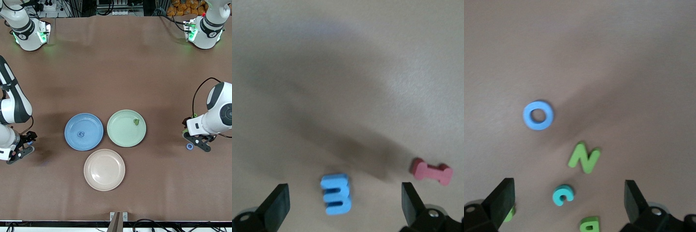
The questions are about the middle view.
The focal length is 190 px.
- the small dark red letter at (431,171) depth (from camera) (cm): 15.8
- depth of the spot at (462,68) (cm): 14.4
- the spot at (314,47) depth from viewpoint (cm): 14.9
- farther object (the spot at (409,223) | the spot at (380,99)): spot at (380,99)
